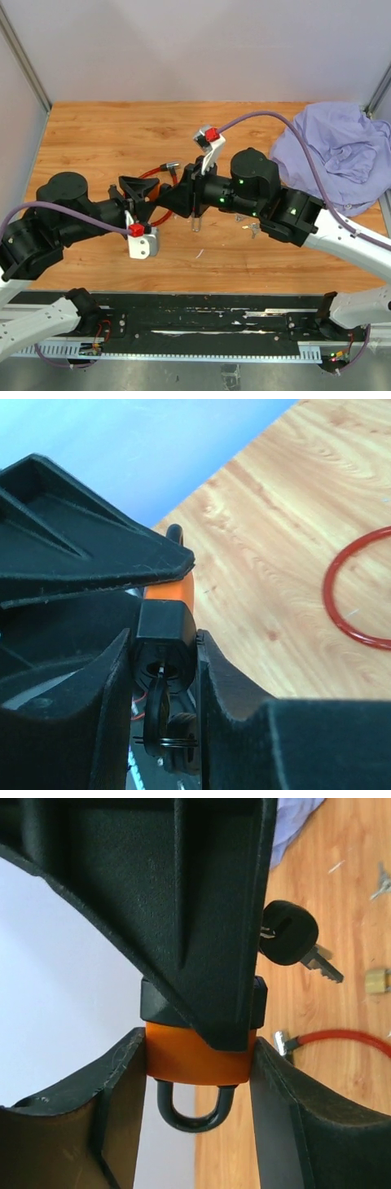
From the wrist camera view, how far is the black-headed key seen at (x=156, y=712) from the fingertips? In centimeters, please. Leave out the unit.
3.7

